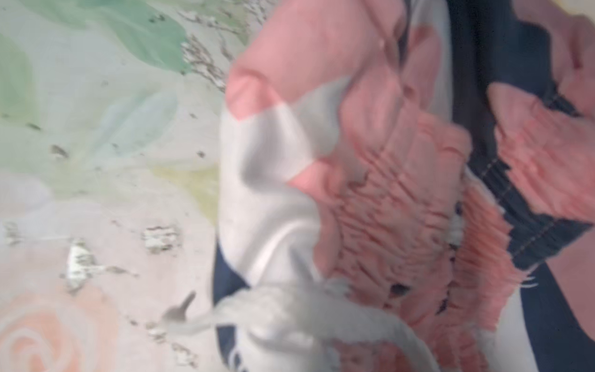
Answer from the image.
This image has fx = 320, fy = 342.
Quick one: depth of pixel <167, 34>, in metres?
Approximately 0.136 metres.
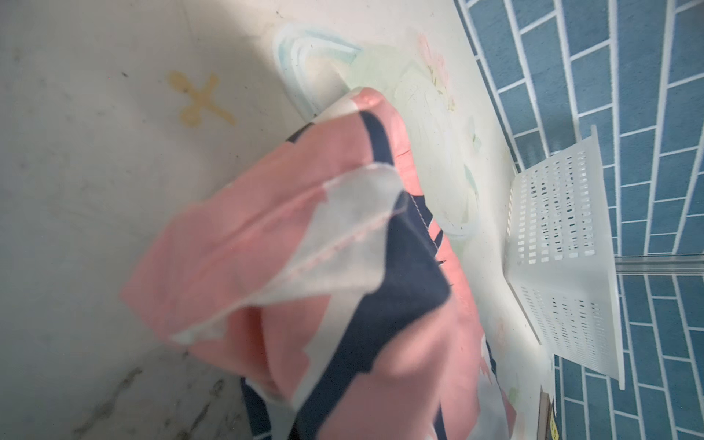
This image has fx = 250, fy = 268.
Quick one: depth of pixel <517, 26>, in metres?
Approximately 0.303 metres.
